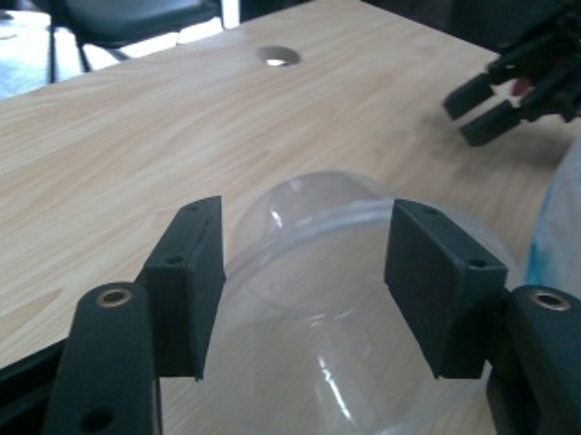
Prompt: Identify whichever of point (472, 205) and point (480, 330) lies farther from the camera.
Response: The more distant is point (472, 205).

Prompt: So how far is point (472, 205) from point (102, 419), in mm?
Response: About 304 millimeters.

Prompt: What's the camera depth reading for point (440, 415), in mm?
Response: Somewhere near 192 millimeters.

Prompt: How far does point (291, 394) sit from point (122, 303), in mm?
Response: I get 144 millimeters.

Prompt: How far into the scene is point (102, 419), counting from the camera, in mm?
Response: The depth is 47 millimeters.

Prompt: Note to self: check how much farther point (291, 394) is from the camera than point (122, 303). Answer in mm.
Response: Point (291, 394) is farther by 123 millimeters.

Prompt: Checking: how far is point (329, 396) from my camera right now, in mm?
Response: About 191 millimeters from the camera.

